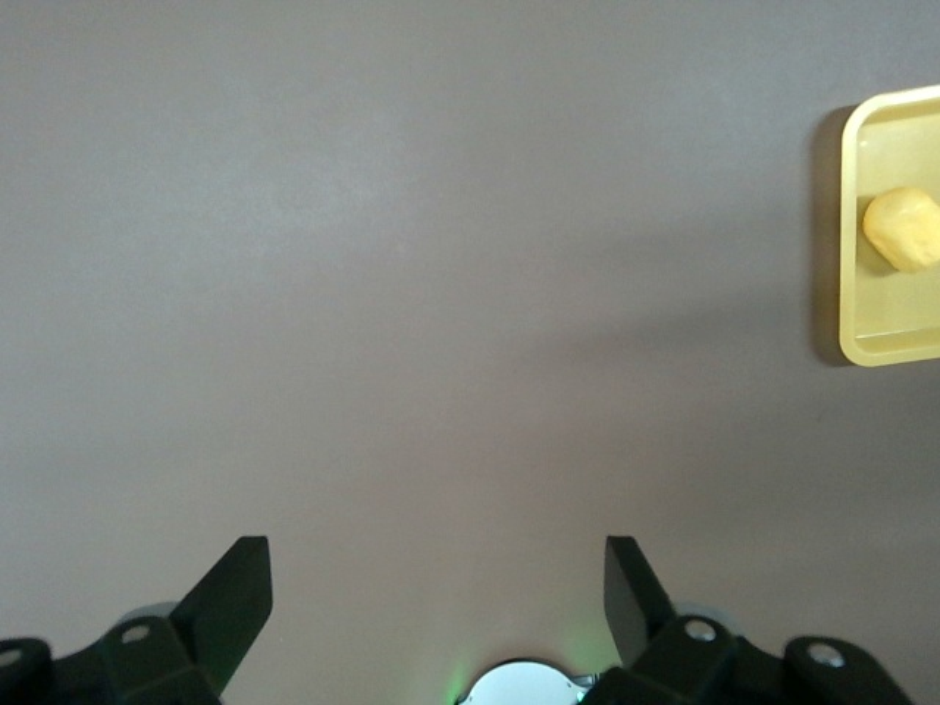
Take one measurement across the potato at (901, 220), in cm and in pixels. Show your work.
True size: about 7.9 cm
Edges: (901, 187), (901, 270)
Size in the image = 270 - 187 = 83 px
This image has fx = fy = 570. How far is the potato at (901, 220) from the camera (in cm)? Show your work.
Distance from the camera = focal length * true size / size in the image = 570 * 7.9 / 83 = 54.3 cm
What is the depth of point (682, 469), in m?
0.633
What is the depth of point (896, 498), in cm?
63.2
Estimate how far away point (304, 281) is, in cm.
59.7
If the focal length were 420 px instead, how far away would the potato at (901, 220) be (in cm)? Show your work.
Distance from the camera = focal length * true size / size in the image = 420 * 7.9 / 83 = 40.0 cm
